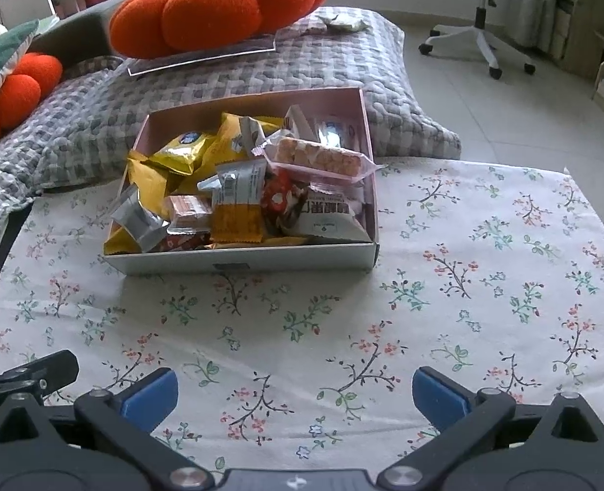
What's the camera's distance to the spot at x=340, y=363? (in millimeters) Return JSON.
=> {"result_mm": 264}
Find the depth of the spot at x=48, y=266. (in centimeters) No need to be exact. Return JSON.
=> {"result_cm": 36}
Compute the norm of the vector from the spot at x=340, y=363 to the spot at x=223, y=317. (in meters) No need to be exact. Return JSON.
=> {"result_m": 0.11}
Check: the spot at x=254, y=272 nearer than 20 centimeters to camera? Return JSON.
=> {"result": false}
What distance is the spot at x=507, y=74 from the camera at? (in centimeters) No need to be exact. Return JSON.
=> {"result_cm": 142}
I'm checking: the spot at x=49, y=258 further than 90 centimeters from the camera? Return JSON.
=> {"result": false}
